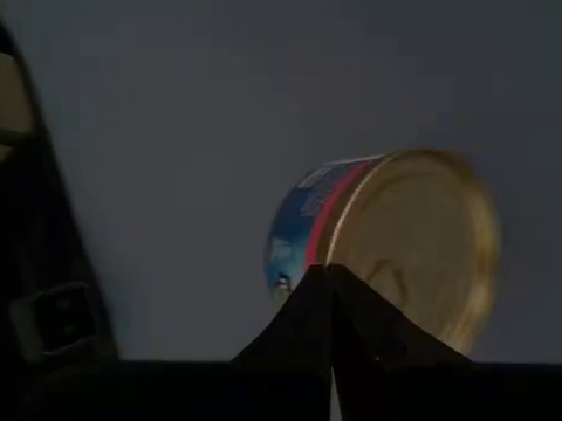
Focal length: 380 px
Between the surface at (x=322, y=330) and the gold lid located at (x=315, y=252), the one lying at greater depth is the gold lid located at (x=315, y=252).
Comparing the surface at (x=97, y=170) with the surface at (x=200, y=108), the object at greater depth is the surface at (x=97, y=170).
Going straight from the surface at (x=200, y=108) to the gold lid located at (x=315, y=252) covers 0.155m.
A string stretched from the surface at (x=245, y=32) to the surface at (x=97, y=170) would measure 0.151m.
